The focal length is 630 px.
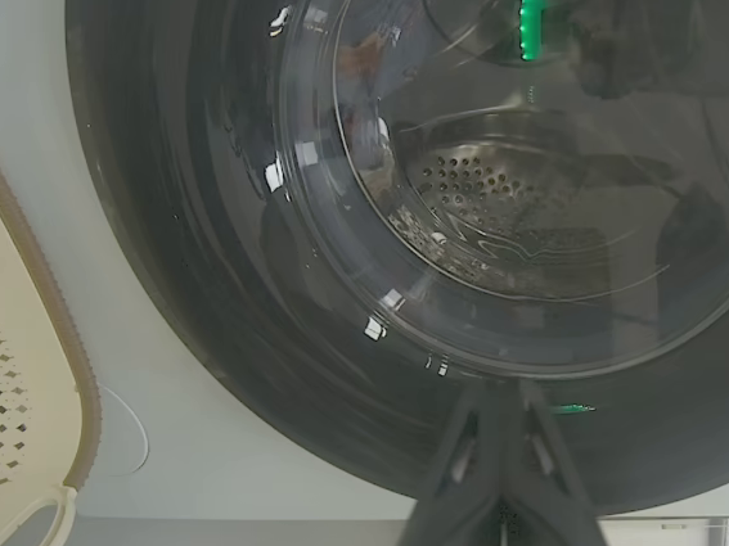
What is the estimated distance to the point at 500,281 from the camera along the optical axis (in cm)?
40.2

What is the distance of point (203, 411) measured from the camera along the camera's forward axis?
517mm

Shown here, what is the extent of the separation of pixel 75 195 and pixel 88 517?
1.182 feet

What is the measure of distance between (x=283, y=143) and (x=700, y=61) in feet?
0.784

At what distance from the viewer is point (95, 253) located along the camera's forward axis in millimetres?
477

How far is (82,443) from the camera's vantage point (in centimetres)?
48.3

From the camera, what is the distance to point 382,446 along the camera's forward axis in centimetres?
42.4

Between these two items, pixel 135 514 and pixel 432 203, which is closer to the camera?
pixel 432 203

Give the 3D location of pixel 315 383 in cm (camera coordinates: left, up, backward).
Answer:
(2.9, -7.2, -41.8)

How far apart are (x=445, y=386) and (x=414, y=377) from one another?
2.1 cm

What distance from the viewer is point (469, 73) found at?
36.3 centimetres

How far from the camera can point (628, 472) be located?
1.241ft

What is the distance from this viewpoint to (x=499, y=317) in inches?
16.02

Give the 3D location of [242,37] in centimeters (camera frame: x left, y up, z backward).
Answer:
(6.0, 12.2, -36.2)

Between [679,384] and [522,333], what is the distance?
4.22 inches

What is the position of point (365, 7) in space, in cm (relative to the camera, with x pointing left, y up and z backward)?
(-0.3, 14.5, -36.4)

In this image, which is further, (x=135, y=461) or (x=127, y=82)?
(x=135, y=461)

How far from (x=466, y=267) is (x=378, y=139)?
96 mm

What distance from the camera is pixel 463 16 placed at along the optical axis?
354mm

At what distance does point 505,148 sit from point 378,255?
108mm

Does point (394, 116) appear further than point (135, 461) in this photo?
No
